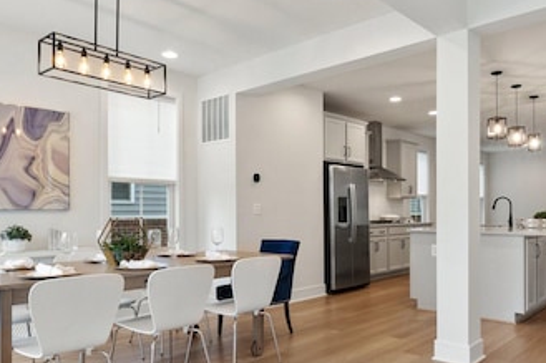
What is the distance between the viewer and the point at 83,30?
14.7 ft

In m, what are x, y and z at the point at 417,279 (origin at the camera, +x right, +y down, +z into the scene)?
(1.71, 1.17, 5.41)

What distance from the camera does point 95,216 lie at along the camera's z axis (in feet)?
15.9

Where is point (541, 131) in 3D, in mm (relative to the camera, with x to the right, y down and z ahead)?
(5345, -957, 9297)

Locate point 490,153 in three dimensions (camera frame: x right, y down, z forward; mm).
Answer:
(5567, -681, 11963)

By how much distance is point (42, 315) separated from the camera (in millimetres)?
2230

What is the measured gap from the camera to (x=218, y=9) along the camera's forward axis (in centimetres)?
402

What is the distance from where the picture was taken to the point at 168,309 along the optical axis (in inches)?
108

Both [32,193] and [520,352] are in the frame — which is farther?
[32,193]

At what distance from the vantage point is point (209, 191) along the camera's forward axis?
5.68m

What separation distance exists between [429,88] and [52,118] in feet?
14.6

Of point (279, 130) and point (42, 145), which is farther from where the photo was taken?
point (279, 130)

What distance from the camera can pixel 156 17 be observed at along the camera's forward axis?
164 inches

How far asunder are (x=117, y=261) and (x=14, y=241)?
4.92 feet

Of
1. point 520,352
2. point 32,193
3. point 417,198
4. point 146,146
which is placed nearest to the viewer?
point 520,352

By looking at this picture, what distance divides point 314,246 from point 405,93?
2.40 meters

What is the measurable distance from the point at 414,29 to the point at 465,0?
459 mm

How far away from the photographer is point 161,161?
5.50m

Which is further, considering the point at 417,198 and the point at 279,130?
the point at 417,198

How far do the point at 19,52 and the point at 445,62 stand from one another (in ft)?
12.2

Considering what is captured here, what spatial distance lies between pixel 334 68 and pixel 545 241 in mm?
2992

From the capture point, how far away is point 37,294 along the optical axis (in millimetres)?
2202

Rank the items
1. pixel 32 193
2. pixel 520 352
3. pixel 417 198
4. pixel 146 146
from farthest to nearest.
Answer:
pixel 417 198 > pixel 146 146 > pixel 32 193 > pixel 520 352
